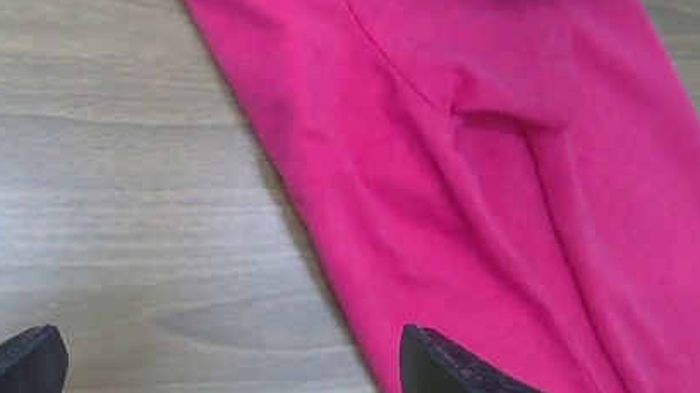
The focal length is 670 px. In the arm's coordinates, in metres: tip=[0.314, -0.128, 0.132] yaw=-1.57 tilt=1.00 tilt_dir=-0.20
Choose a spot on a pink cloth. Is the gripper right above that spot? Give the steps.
Pink cloth: at (460, 93)
Going straight down, the gripper lands at: (156, 331)
Offset right in the picture ≈ 0.131 m
Offset up in the picture ≈ 0.103 m
Picture right, in the arm's axes = (cos(yaw), sin(yaw)) = (cos(-1.57), sin(-1.57)) = (0.001, -1.000)
Picture up, in the arm's axes = (-sin(yaw), cos(yaw)) = (1.000, 0.001)
Move = offset right × picture right + offset up × picture up = 0.131 × (0.001, -1.000) + 0.103 × (1.000, 0.001) = (0.103, -0.131) m
New position = tip + move = (0.314, -0.128) + (0.103, -0.131) = (0.417, -0.259) m
Distance to move = √(0.103² + (-0.131)²) = 0.167 m
Lined up (within 0.02 m)? 0.167 ≥ 0.02, so no
